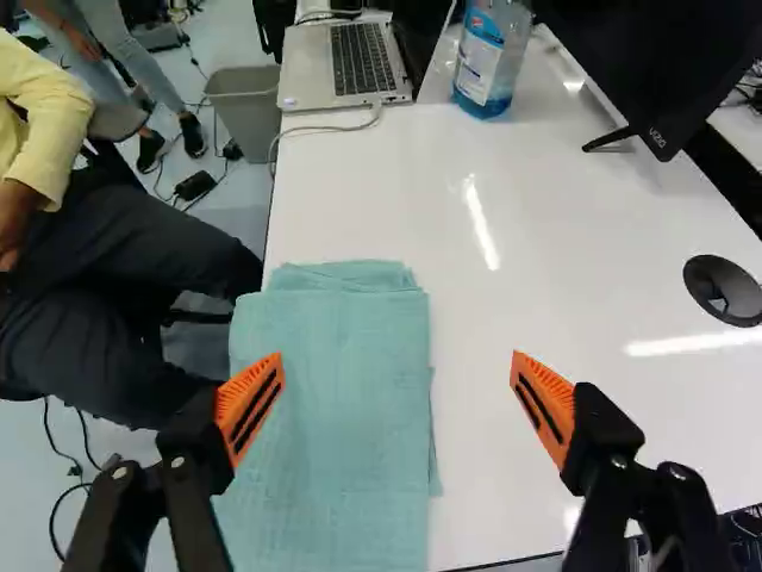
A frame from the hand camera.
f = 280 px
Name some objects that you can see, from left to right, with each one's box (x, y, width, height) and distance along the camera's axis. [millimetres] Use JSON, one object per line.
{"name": "black power adapter", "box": [174, 170, 43, 31], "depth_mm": 1459}
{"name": "gray trash can", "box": [205, 66, 76, 98], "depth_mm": 1294}
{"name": "teal cloth", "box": [216, 261, 225, 311], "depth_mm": 211}
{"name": "silver laptop", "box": [279, 0, 173, 112], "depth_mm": 507}
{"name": "blue liquid bottle", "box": [454, 0, 78, 118], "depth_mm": 359}
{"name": "black monitor", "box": [533, 0, 229, 161], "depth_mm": 313}

